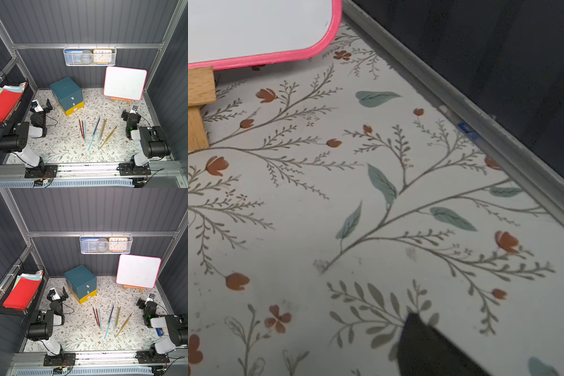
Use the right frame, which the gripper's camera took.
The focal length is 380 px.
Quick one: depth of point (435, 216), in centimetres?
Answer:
24.0 centimetres
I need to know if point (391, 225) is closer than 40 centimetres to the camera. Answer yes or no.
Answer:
yes
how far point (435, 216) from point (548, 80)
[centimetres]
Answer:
14.5 centimetres
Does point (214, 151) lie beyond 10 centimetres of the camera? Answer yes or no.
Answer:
yes
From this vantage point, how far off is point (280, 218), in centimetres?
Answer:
21.3 centimetres
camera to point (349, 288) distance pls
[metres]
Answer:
0.201 metres
